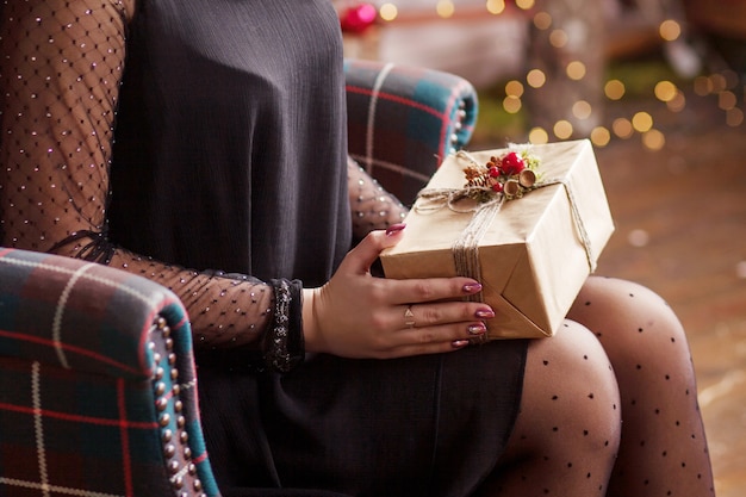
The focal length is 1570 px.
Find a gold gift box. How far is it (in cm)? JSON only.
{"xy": [515, 240], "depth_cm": 132.0}
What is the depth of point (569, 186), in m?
1.426
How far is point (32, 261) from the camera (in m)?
1.230
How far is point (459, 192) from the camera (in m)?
1.453
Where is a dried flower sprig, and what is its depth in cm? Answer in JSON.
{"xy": [502, 176], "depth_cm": 144.5}
